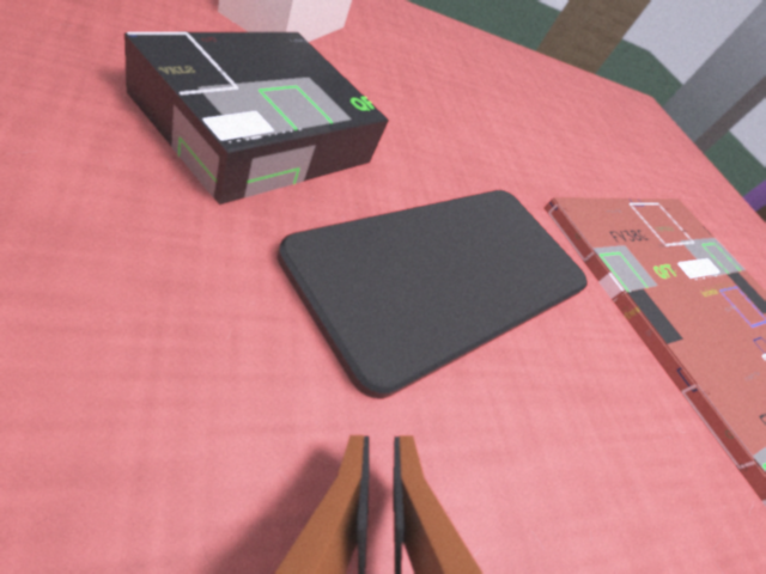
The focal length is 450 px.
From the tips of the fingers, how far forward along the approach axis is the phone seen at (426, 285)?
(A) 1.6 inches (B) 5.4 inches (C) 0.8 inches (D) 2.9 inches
(D) 2.9 inches
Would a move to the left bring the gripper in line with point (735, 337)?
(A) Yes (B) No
(B) No
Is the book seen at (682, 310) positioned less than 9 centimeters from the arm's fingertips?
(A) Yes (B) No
(B) No
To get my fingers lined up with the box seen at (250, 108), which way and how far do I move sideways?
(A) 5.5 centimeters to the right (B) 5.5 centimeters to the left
(B) 5.5 centimeters to the left
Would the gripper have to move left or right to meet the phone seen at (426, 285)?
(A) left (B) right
(B) right
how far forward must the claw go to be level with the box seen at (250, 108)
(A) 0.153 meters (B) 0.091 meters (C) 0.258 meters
(B) 0.091 meters
